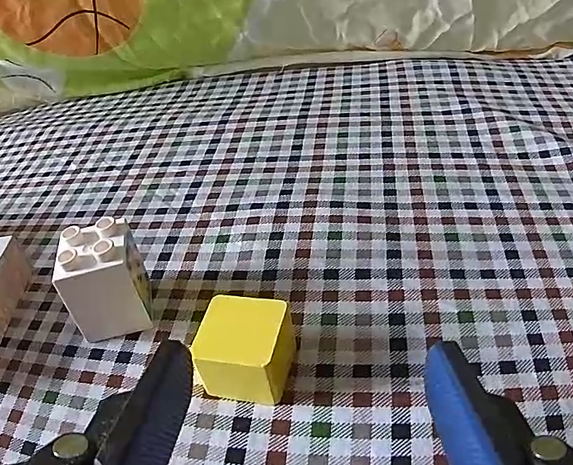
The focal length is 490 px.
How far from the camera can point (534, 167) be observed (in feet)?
0.826

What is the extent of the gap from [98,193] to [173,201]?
5.7 cm

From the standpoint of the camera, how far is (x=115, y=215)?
0.268 metres

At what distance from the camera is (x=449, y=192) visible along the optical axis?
244 millimetres

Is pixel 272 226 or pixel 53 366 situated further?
pixel 272 226

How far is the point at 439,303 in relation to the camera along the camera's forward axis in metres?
0.189

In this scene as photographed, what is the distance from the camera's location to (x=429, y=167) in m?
0.264

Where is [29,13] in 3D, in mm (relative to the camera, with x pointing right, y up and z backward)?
(-212, 177, -333)

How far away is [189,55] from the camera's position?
373 mm

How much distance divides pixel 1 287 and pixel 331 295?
156 millimetres

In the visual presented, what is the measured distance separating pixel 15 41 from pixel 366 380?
1.259 ft

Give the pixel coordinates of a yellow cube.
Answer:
[243, 349]

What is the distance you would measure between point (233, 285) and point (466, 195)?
5.00 inches

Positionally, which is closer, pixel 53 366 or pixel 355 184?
pixel 53 366

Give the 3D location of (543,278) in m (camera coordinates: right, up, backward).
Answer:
(0.110, -0.020, -0.190)

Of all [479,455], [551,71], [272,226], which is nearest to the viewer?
[479,455]

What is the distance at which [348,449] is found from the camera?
147 millimetres

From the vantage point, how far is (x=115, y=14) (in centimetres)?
34.0
